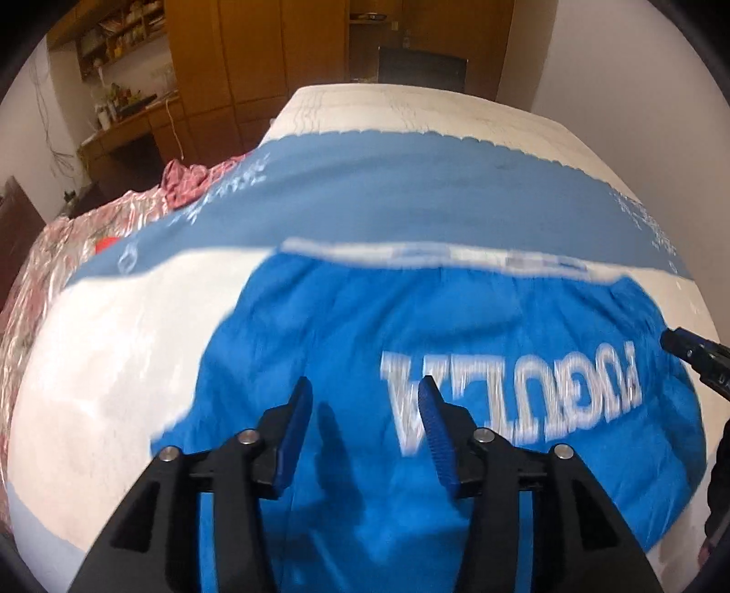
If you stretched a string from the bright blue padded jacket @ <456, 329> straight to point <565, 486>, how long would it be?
Roughly 12.5 centimetres
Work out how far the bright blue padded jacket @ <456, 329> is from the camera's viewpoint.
Roughly 16.9 centimetres
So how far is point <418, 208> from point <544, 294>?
Roughly 16.5 centimetres
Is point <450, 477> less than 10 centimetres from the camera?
Yes
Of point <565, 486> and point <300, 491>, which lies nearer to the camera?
Point <565, 486>
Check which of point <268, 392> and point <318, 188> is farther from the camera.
Point <318, 188>
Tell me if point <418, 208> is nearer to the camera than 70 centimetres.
Yes
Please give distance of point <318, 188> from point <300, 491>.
Roughly 30.1 centimetres
